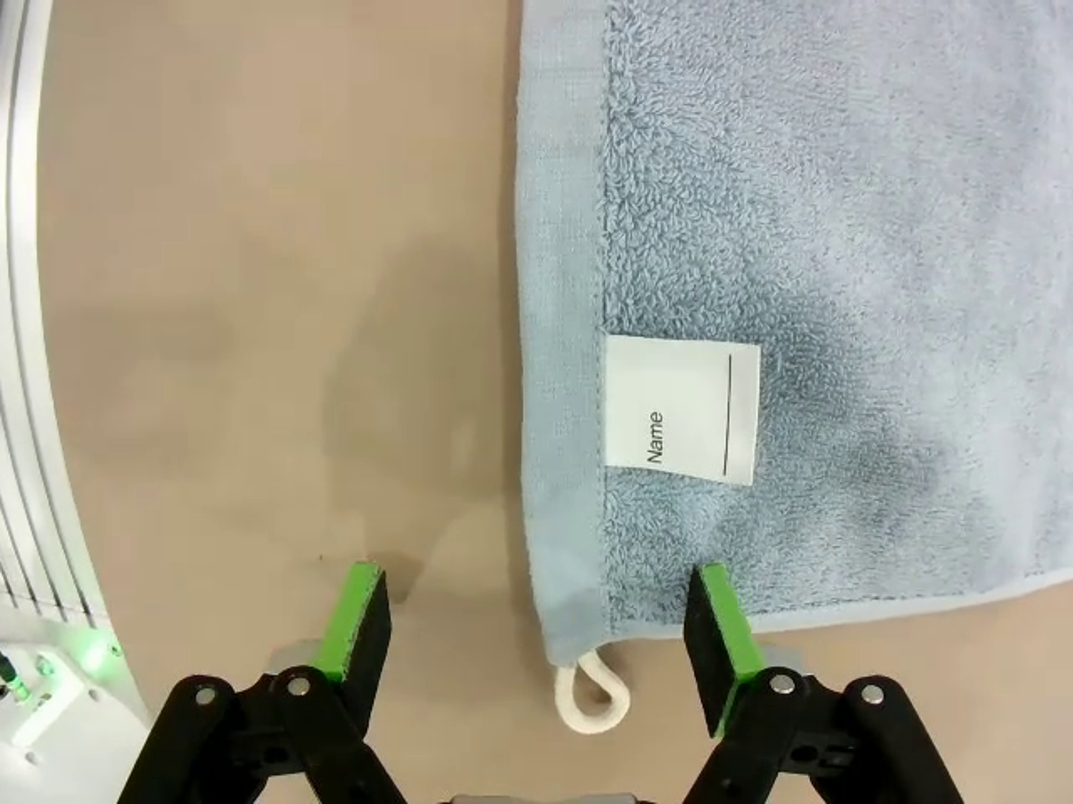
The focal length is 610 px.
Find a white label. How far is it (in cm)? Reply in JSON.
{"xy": [683, 411], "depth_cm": 13.4}
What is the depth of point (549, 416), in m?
0.14
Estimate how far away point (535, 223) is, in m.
0.12
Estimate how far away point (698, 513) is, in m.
0.14
